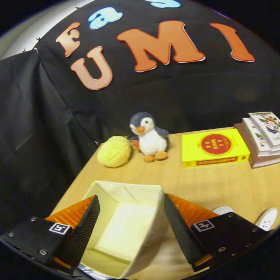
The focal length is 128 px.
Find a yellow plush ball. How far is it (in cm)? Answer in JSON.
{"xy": [114, 152], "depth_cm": 54.7}
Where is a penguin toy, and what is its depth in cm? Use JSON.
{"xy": [149, 136], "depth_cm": 50.6}
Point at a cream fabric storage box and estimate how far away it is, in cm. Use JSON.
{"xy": [125, 188], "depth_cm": 28.7}
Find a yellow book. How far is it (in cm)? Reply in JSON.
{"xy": [212, 148], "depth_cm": 40.8}
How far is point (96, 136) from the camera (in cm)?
108.0
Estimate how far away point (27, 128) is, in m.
0.740
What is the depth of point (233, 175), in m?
0.309
